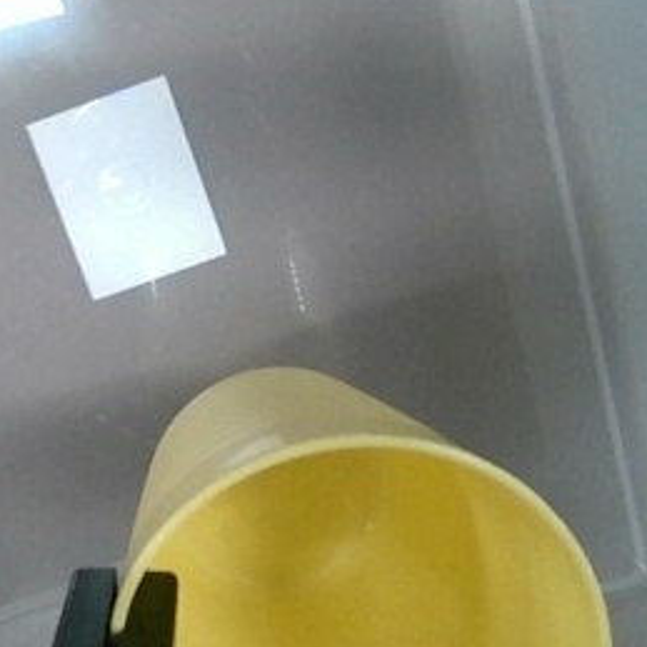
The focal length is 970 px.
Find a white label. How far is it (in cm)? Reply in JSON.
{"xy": [126, 188], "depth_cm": 23.4}
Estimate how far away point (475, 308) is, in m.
0.245
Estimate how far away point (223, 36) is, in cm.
22.7
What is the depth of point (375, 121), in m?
0.233
